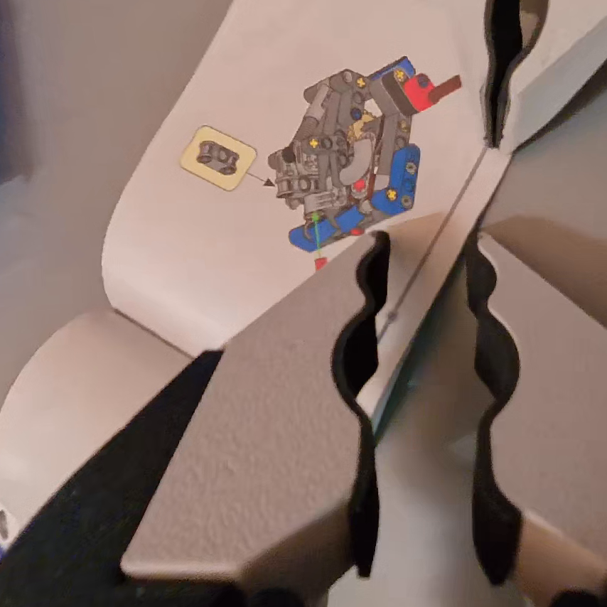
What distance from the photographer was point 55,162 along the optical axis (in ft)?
0.765

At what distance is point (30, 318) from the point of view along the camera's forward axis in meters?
0.233

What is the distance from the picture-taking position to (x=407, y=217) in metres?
0.160

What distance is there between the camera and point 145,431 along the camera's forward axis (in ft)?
0.286

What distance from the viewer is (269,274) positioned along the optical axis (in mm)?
176

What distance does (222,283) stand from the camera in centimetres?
18.1

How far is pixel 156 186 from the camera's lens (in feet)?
0.645

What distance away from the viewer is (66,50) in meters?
0.236
